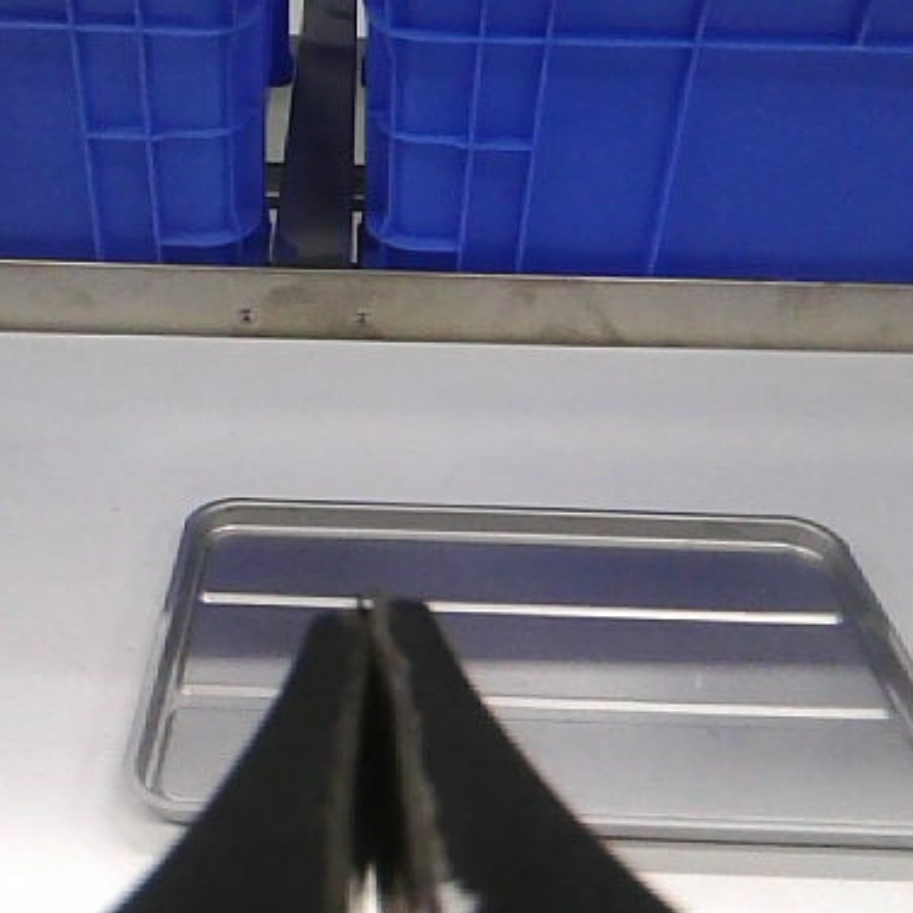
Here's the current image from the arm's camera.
### how far till the fingertips are even with the grey tray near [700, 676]
In inches, please.
Something like 8.9 in.

### Tell me whether the grey tray sits left of the fingers. Write 1 for yes and 0 for no.
0

